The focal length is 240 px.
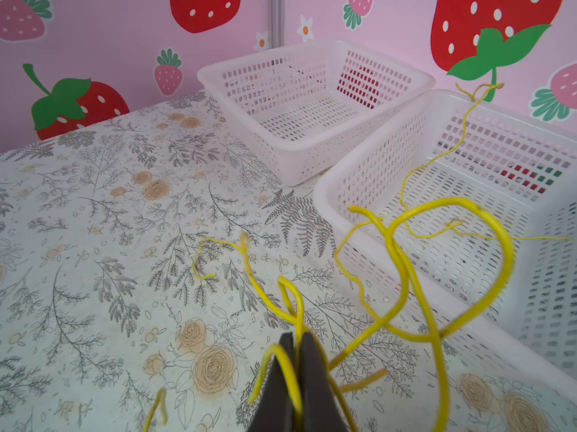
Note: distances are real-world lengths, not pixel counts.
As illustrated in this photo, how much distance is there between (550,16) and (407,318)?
44.4 cm

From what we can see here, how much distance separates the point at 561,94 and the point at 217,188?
1.780 feet

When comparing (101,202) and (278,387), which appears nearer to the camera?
(278,387)

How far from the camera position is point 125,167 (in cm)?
41.0

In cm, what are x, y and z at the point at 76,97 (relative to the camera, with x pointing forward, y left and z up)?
(49.7, 42.3, 22.4)

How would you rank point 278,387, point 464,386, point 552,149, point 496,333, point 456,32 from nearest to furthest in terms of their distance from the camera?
point 278,387, point 496,333, point 464,386, point 552,149, point 456,32

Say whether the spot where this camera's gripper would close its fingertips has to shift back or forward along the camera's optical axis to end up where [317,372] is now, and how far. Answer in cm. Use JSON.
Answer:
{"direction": "back", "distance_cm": 2.3}

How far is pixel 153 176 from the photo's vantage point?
399mm

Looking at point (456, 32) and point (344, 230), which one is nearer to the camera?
point (344, 230)

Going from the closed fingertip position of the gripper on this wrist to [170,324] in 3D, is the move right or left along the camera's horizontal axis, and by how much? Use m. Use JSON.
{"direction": "left", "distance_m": 0.126}

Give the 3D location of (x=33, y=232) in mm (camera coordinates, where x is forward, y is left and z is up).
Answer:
(330, 332, -20)

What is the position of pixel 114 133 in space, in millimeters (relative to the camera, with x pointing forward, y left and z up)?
(467, 328, 147)

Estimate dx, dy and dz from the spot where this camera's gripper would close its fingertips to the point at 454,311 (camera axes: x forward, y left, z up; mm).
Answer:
(73, -115, -15)

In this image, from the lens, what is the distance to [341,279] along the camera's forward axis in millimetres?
295

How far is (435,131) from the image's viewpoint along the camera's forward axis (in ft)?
1.34

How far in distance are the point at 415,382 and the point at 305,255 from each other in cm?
16.5

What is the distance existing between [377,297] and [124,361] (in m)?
0.27

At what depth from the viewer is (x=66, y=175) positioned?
39.6 centimetres

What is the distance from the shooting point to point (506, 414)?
0.713 feet

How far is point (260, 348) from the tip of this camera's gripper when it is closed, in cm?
17.4

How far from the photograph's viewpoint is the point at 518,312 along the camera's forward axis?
0.850 ft

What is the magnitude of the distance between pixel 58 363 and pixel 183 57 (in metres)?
0.59

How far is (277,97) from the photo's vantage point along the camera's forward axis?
508 millimetres

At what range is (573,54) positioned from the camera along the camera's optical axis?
321 millimetres

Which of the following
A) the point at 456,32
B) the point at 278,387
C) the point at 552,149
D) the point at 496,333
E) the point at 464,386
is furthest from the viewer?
the point at 456,32

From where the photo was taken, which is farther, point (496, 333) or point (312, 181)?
point (312, 181)

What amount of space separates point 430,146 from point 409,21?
238mm
